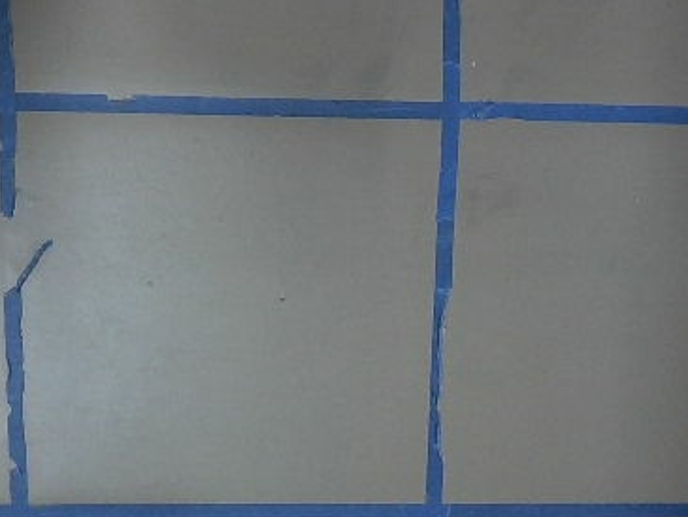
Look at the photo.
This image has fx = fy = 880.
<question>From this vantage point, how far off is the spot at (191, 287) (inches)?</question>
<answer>19.9</answer>
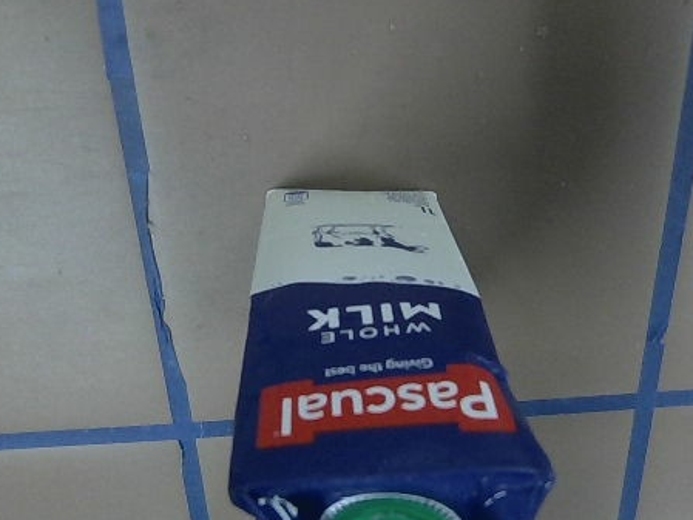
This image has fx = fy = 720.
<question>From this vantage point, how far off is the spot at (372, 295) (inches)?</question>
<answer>8.1</answer>
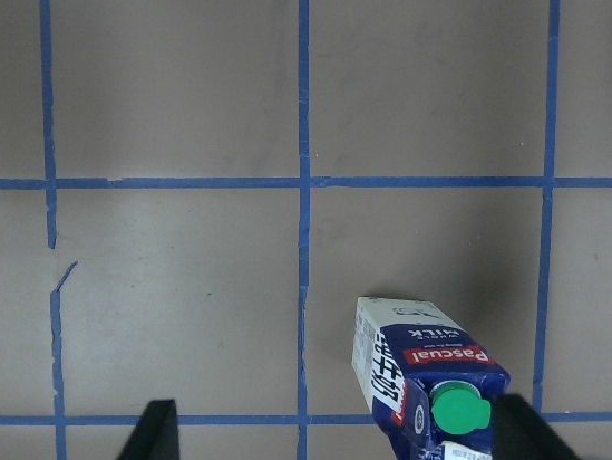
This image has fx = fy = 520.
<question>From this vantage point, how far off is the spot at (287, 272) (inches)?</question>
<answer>20.1</answer>
